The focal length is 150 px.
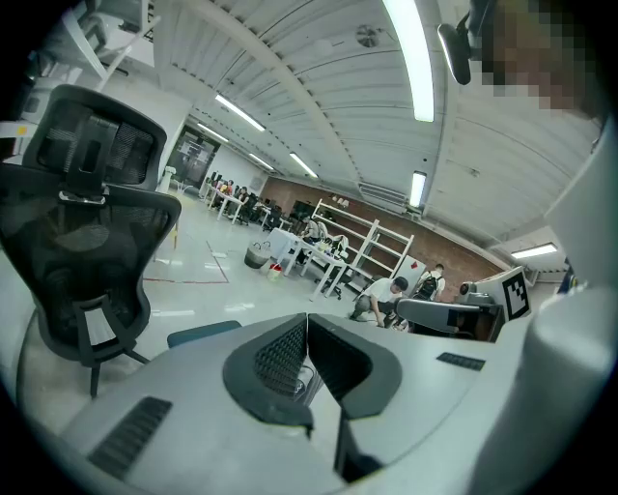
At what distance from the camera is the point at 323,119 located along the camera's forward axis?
214.3 cm

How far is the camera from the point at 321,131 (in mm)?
2379

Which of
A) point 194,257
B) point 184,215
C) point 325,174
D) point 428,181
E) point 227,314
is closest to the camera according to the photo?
point 227,314

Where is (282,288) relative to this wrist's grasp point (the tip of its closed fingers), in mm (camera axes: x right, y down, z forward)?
(-415, 661, 2163)

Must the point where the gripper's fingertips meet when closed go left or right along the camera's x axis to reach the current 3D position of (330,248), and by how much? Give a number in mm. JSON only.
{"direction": "right", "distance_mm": 434}

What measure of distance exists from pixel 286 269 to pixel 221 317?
6.271 feet

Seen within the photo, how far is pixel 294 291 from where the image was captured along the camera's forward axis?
2.38 metres

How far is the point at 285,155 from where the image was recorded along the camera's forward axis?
15.010ft

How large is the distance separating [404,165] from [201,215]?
501.1 cm

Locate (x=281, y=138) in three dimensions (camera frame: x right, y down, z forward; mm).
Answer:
(-757, -3067, 3644)

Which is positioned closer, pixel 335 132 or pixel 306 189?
pixel 335 132

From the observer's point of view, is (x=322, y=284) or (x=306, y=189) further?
(x=306, y=189)

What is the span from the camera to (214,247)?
230.9 centimetres

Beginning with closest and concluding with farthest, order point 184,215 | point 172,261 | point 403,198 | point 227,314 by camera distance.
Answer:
1. point 227,314
2. point 172,261
3. point 184,215
4. point 403,198

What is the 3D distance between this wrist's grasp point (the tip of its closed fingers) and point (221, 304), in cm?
159.8

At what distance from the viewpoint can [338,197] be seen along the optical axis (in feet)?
15.68

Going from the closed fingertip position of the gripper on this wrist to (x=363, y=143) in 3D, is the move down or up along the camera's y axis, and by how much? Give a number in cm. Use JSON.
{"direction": "up", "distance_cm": 202.1}

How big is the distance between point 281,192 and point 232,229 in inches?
94.60

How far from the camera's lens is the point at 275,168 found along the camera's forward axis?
16.660 ft

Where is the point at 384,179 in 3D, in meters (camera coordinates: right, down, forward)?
(1.938, -1.637, 3.229)

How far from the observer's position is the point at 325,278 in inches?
89.22

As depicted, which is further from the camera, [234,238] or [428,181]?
[234,238]

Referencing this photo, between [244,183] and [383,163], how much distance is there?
4594mm

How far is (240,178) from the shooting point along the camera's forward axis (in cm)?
485.4

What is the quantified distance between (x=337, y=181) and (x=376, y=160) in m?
1.89

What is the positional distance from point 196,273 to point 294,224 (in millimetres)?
3883

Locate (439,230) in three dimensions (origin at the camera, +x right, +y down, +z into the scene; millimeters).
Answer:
(3546, -371, 3105)
